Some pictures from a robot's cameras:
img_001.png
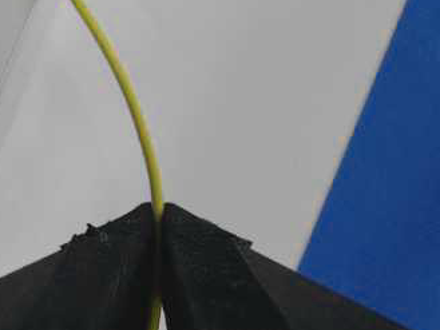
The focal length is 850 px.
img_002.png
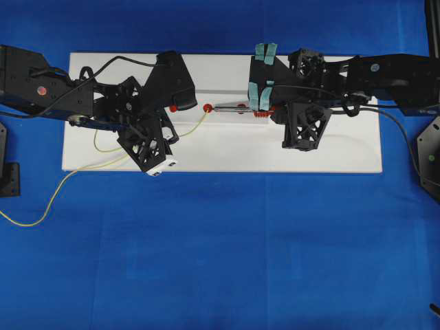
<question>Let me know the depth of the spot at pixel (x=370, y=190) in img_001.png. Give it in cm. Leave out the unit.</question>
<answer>23.5</answer>
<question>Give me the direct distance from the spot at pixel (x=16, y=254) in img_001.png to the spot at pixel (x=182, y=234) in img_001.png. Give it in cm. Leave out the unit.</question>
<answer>7.9</answer>
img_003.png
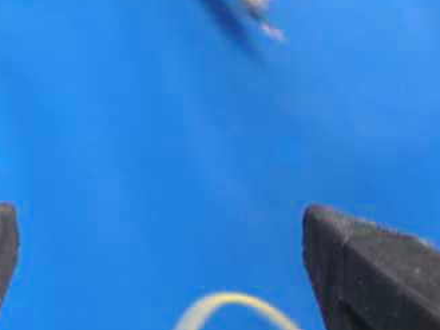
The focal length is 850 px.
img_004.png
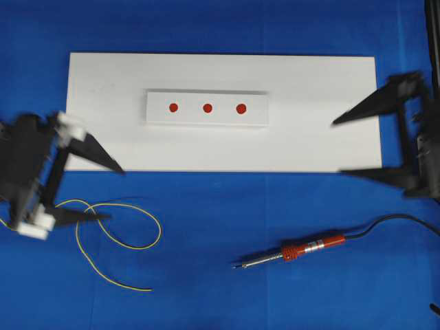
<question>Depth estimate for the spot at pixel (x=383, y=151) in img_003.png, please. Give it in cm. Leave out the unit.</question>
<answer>38.9</answer>
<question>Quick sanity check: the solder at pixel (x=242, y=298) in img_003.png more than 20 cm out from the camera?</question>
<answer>Yes</answer>
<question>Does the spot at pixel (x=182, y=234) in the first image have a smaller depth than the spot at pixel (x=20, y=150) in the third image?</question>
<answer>Yes</answer>
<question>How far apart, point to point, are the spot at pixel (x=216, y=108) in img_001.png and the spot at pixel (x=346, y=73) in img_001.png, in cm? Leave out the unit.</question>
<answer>3.6</answer>
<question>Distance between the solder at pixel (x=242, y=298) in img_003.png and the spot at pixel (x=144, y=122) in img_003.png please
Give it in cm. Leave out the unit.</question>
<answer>9.5</answer>
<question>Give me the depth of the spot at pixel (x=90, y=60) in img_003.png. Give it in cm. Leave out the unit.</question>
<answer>40.6</answer>
